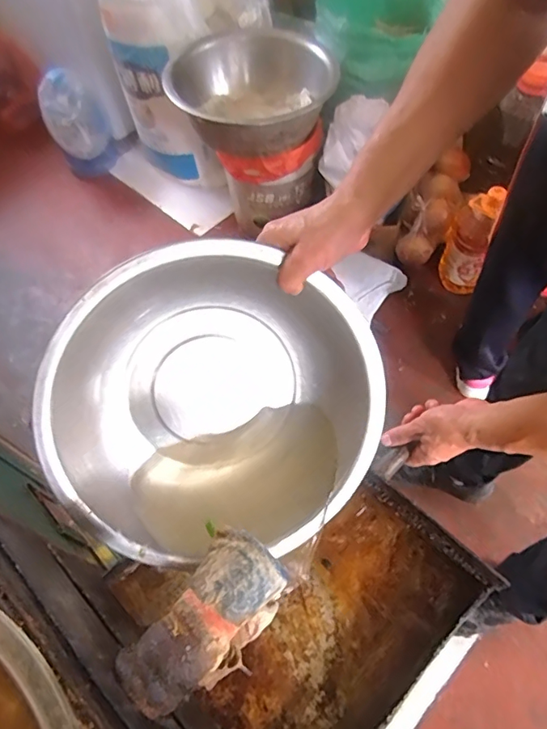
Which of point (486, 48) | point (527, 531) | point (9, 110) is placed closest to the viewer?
point (486, 48)

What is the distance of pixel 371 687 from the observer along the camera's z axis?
53.0 centimetres

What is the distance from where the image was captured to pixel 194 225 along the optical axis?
5.937 feet

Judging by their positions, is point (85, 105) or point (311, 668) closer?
point (311, 668)

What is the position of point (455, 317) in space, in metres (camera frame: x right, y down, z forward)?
(0.551, -0.143, 1.504)

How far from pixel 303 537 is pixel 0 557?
311 millimetres

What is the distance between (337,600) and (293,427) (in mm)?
205

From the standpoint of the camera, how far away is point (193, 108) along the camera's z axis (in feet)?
4.739

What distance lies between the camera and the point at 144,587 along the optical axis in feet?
1.937

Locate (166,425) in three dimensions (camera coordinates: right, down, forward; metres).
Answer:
(-0.125, 0.071, 0.581)

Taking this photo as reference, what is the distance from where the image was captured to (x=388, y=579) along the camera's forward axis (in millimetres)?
584

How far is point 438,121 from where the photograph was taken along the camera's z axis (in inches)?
17.08

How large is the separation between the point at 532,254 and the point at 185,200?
127.8 centimetres

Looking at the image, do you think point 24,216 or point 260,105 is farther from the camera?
point 24,216

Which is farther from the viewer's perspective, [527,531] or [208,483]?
[527,531]

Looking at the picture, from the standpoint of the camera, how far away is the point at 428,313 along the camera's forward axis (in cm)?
152.1

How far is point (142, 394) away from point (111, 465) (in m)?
0.086

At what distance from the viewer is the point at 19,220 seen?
2099 millimetres

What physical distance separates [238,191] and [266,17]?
0.584m

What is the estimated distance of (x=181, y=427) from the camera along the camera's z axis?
584 mm

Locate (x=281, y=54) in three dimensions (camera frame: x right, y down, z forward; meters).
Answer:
(0.023, -0.912, 1.464)

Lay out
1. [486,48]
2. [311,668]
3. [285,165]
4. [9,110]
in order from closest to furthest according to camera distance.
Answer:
[486,48] < [311,668] < [285,165] < [9,110]

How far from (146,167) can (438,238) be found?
1212 mm
